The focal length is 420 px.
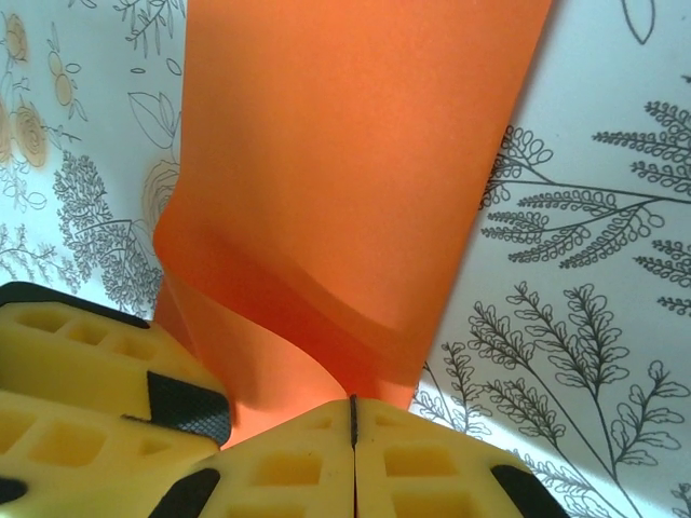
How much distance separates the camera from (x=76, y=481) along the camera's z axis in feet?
0.227

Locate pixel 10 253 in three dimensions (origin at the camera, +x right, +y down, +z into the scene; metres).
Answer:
(-0.195, -0.003, 0.240)

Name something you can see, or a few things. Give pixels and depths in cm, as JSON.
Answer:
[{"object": "table", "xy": [605, 216], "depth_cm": 7.3}, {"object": "sheet", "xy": [346, 183], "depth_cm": 9.9}]

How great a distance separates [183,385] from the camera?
0.108m

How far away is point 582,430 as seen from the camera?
0.084 meters

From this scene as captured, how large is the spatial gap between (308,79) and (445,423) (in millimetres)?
88

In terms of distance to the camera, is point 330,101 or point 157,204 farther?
point 157,204

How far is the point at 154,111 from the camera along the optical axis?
0.135 meters

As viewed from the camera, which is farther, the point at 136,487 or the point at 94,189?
the point at 94,189

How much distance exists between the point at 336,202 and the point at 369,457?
0.190 ft

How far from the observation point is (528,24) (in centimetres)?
7.2

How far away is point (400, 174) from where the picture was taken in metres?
0.091

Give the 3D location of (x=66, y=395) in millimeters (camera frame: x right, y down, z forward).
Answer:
(-69, 34, 103)

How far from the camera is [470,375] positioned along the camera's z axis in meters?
0.095

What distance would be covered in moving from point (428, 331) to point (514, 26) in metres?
0.064

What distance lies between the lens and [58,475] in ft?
0.227

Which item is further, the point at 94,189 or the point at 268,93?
the point at 94,189

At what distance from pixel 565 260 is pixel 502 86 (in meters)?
0.034
